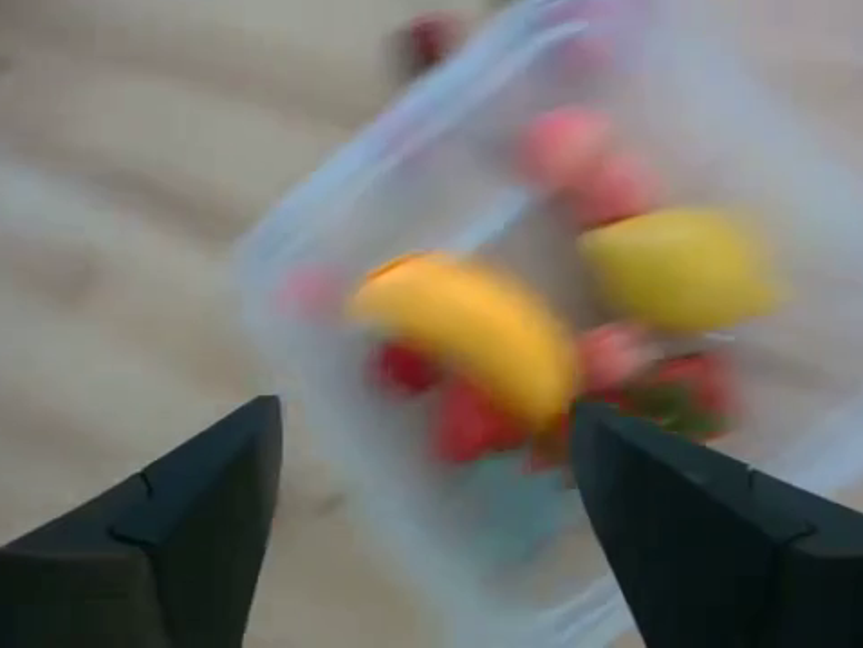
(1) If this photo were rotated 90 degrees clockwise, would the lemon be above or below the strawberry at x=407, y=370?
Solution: below
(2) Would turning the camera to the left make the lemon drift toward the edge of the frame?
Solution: yes
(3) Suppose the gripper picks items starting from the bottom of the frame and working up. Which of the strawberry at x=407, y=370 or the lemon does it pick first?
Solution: the strawberry
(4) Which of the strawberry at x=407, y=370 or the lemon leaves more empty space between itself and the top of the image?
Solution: the strawberry
